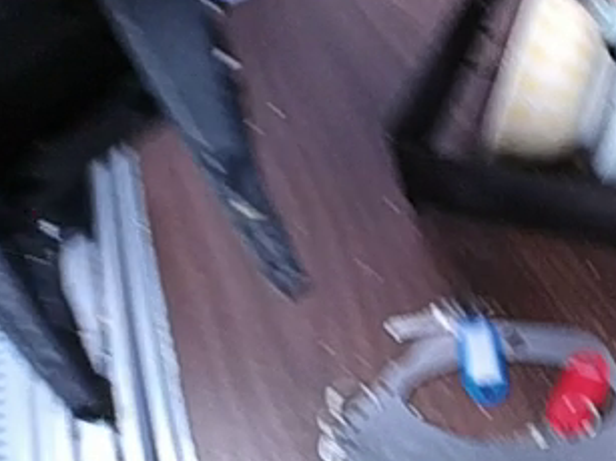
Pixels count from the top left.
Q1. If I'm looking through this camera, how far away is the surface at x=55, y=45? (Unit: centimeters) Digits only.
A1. 14.1

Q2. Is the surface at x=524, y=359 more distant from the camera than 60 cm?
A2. No

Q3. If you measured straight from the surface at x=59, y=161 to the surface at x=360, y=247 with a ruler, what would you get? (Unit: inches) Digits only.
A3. 10.7

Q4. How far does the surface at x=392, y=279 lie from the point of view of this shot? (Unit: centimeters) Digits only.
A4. 40.5

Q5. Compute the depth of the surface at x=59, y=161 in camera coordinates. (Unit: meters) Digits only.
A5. 0.173

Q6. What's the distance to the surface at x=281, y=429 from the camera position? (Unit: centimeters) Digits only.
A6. 36.6

